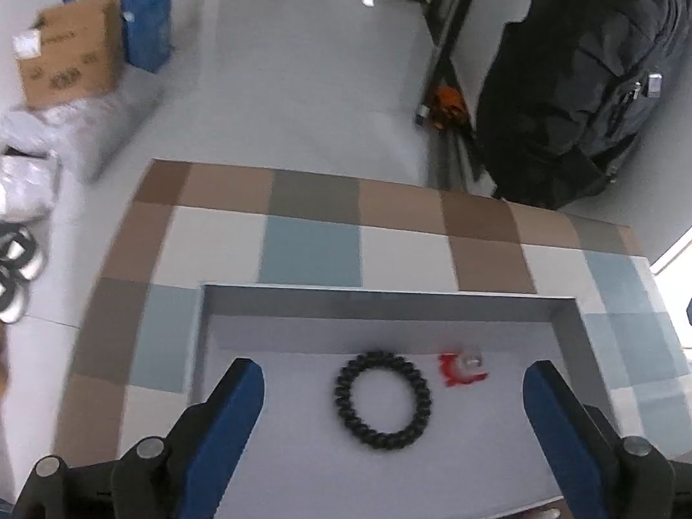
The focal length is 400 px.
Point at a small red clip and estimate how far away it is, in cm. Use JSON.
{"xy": [461, 369], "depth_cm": 20.8}
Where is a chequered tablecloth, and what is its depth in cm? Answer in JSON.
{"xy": [315, 239], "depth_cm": 25.2}
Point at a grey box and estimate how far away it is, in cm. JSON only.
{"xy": [386, 297], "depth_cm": 16.9}
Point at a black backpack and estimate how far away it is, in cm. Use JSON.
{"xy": [586, 71], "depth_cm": 37.9}
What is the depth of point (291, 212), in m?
0.26
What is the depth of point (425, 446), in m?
0.19
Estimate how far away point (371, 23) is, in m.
1.60
